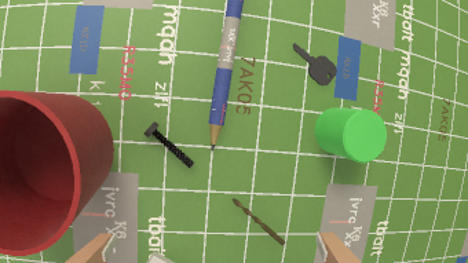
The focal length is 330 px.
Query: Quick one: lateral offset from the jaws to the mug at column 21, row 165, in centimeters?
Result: It's 14.5 cm left.
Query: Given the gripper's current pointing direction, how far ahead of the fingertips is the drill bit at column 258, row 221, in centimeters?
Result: 8.8 cm ahead.
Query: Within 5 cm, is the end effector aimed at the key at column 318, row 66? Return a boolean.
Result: False
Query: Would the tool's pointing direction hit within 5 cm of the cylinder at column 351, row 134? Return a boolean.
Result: False
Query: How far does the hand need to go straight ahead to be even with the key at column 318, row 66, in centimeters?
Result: Something like 11.4 cm.
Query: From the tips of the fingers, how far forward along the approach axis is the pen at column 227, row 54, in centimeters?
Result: That'd be 9.3 cm.
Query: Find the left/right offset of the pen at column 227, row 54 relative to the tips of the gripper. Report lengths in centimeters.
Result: Roughly 0.4 cm right for the pen at column 227, row 54.
